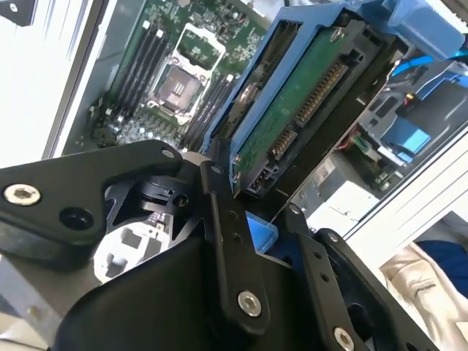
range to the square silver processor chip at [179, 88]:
46 cm
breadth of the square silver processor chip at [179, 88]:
5 cm
